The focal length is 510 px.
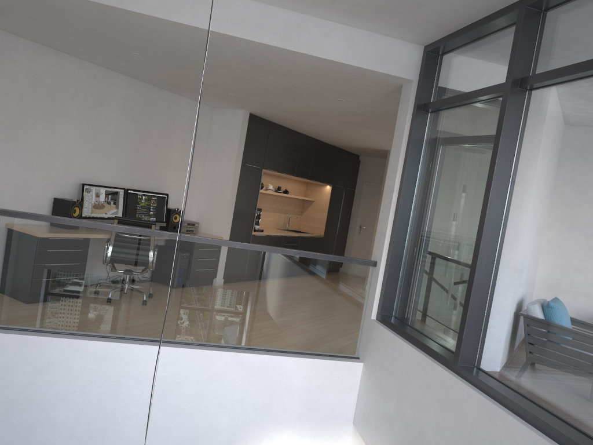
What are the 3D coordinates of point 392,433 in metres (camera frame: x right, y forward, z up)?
(0.72, 3.86, -1.58)

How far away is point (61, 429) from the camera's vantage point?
3944 mm

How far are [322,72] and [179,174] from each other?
363cm

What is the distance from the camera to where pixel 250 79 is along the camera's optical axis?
5.47m

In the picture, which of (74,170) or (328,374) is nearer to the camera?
(328,374)

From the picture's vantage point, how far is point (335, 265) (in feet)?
14.7

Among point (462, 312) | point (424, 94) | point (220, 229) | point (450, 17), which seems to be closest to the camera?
point (462, 312)

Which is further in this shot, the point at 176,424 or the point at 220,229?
the point at 220,229

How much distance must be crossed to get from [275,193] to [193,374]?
5631 mm

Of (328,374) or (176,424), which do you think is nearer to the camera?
(176,424)

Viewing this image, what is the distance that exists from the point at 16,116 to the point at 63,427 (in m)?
3.28

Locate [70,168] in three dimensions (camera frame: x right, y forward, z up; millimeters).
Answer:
(-2666, 6070, 633)

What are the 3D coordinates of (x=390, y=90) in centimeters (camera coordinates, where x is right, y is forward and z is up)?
(90, 493, 127)

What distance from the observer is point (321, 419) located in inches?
177

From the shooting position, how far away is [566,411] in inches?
101

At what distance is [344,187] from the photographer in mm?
11199

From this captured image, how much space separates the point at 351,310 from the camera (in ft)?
15.0

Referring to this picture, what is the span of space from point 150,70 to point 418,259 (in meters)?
3.81

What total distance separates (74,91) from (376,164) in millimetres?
7078

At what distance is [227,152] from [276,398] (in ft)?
14.5

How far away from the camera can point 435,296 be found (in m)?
3.89

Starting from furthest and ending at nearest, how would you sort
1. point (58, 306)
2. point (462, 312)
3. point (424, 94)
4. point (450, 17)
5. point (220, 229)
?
point (220, 229)
point (424, 94)
point (58, 306)
point (450, 17)
point (462, 312)

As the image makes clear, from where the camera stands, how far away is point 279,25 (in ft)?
13.4
